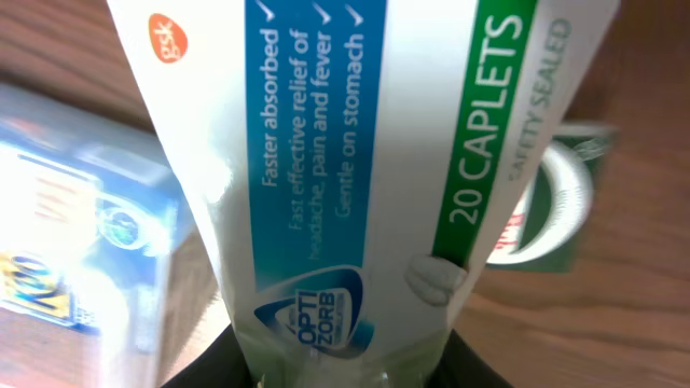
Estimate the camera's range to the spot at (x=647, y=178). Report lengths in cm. 15.6
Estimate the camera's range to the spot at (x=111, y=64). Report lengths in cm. 16.4
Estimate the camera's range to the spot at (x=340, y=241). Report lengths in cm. 5.6
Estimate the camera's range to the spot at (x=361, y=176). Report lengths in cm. 5.2
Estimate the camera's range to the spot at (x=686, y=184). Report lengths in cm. 15.5
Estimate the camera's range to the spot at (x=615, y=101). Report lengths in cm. 14.5
